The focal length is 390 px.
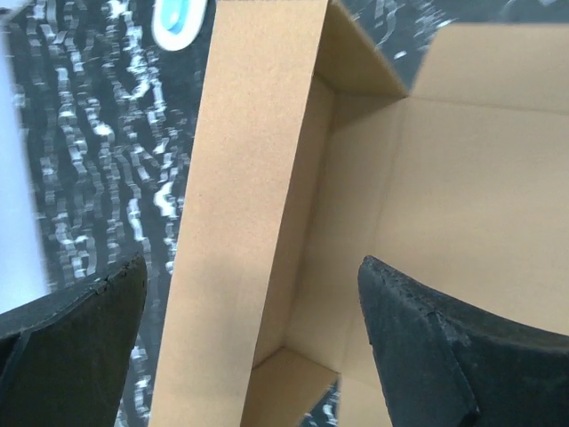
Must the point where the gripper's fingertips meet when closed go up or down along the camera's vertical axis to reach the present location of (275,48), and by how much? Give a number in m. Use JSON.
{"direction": "up", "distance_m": 0.093}

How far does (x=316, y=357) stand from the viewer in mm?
365

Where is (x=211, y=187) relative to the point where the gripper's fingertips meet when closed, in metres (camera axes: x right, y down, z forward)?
(-0.024, -0.032, 0.043)

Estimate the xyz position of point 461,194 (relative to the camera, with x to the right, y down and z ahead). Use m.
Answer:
(0.138, -0.015, 0.309)

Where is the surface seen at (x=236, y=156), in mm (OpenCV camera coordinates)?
(-23, -27, 184)

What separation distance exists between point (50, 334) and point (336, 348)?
1.027 ft

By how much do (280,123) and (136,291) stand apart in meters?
0.09

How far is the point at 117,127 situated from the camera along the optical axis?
469mm

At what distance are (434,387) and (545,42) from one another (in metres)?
0.29

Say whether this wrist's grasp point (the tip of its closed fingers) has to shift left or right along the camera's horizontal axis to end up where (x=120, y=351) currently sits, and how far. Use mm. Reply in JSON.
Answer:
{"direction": "left", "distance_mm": 38}

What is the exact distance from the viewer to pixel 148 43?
1.449ft

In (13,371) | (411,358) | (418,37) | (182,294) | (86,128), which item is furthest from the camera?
(86,128)

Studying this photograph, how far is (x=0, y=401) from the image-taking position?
0.06 m

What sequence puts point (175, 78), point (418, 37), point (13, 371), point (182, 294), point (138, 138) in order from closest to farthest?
point (13, 371) → point (182, 294) → point (418, 37) → point (175, 78) → point (138, 138)

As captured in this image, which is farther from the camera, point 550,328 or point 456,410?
point 550,328

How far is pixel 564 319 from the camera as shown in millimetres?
284

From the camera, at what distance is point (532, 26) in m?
0.29

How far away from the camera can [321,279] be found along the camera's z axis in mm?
361

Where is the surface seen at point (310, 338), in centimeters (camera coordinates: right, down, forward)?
(2.4, 11.9, 36.7)

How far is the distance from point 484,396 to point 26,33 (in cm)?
70.3

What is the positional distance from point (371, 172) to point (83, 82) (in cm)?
40.1

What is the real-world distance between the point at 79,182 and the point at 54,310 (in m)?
0.48

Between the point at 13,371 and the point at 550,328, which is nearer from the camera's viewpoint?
the point at 13,371

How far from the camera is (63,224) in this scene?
522 millimetres

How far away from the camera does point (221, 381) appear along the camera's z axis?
0.20 m

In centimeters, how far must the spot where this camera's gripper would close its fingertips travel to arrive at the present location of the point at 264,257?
3.2
